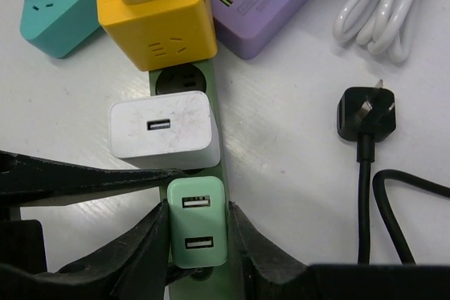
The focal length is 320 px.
If this photo were flipped upside down, would the green power strip appear below the mint-green USB charger at (195, 198)?
No

If some code reports x(the black plug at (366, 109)) < x(the green power strip) for this photo, which way across the image, left or right, does its x-axis run?
Left

If you edit the photo so the black plug and the mint-green USB charger at (195, 198) trade places, would the mint-green USB charger at (195, 198) then be on the left or right of the black plug?
Right

With fake shallow focus locked on the nearest part of the scene, which of the mint-green USB charger at (195, 198) or the black plug would look softer?
The black plug

Would it be accurate to say the green power strip is farther from the camera than the mint-green USB charger at (195, 198)?
Yes

